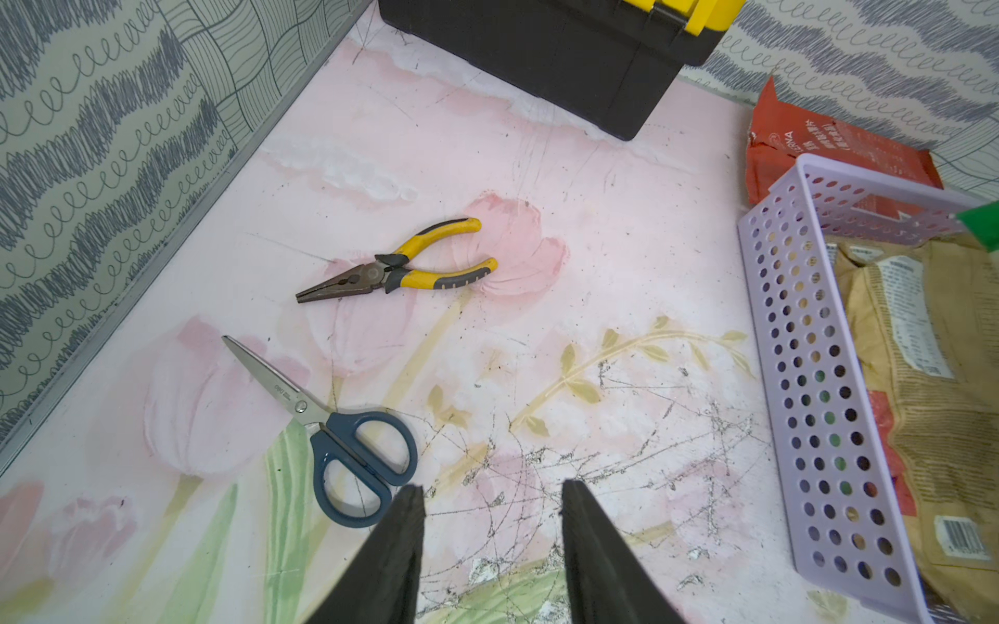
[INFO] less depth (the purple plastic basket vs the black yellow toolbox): the purple plastic basket
